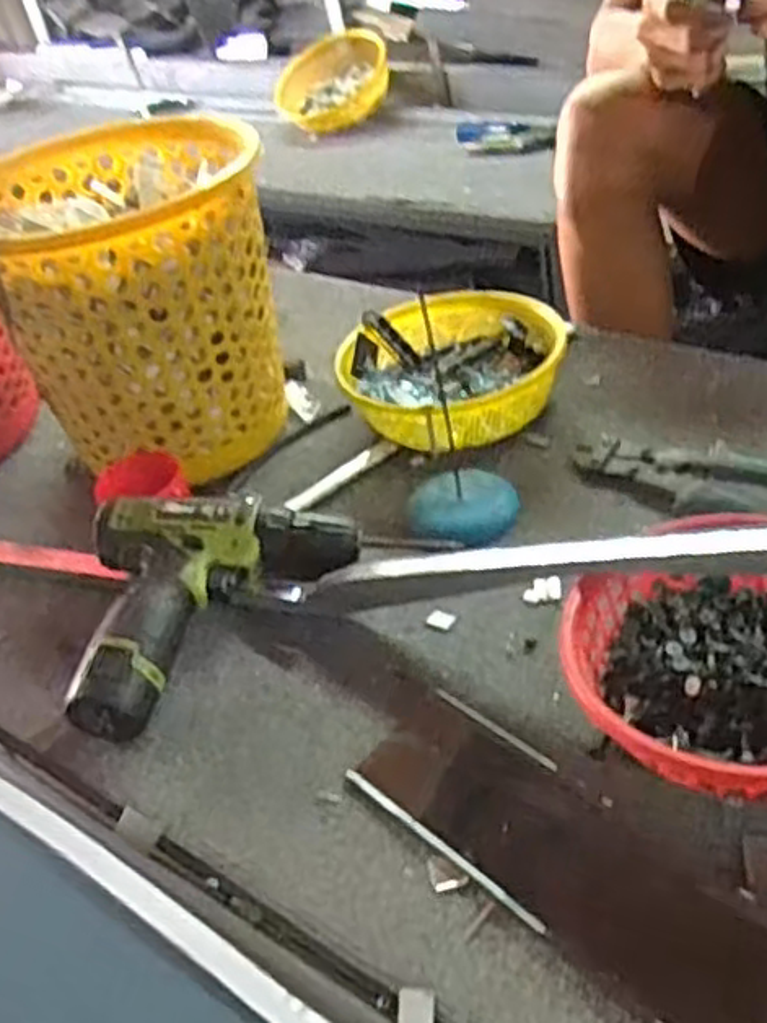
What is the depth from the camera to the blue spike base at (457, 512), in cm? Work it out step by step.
Edge pixels: (407, 507), (520, 507)
Physical size across the view ≈ 8.4 cm
Size in the image = 520 - 407 = 113 px
Focal length ≈ 990 px
Depth = focal length × physical size / size in the image = 990 × 8.4 / 113 = 73.6 cm
